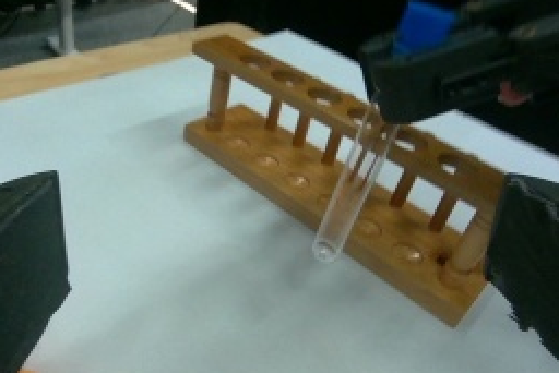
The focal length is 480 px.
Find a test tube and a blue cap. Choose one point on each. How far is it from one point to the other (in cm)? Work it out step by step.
Test tube: pixel (383, 136), depth ≈ 19.4 cm
Blue cap: pixel (426, 22), depth ≈ 15.9 cm
Gap in the image plane ≈ 3.5 cm
Depth gap = 19.4 - 15.9 = 3.5 cm
Distance = √(gap in the image plane² + depth gap²) = √(3.5² + 3.5²) = 4.9 cm
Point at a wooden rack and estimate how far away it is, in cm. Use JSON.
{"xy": [413, 249], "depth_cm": 30.4}
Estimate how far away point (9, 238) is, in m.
0.07
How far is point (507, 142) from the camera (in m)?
0.47
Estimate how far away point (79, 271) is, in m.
0.27
